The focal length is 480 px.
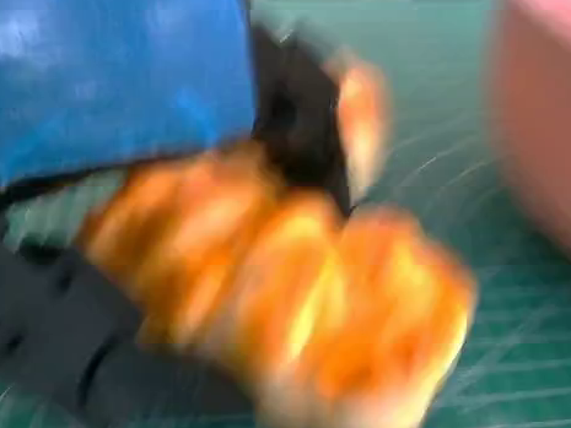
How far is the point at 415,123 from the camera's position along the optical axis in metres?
0.250

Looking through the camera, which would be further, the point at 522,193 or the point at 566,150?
the point at 522,193

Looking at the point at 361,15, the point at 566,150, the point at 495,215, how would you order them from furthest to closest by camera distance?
the point at 361,15
the point at 495,215
the point at 566,150

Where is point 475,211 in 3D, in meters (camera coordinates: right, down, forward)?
(0.080, -0.001, 0.207)

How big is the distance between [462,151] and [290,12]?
16.1 centimetres

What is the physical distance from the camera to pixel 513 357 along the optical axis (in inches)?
6.29

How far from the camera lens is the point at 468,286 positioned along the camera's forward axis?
179mm

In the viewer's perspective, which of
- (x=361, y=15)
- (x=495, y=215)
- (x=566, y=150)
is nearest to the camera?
(x=566, y=150)

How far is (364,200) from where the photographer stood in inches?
8.16

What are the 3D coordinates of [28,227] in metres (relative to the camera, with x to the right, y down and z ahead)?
(-0.103, 0.005, 0.186)

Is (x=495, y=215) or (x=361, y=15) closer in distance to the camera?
(x=495, y=215)

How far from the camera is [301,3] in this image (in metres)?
0.338

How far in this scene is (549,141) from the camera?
0.155 meters

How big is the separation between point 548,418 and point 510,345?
25mm

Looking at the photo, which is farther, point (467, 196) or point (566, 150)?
point (467, 196)

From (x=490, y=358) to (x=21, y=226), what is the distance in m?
0.180

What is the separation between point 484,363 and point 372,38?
8.65 inches

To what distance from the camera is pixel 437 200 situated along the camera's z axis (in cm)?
21.0

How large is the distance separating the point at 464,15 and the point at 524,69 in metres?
0.208

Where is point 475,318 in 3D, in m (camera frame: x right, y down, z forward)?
(0.066, 0.036, 0.170)

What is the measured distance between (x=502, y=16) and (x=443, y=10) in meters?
0.190

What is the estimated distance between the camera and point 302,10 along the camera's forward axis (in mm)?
331

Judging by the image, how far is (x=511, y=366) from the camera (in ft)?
0.517
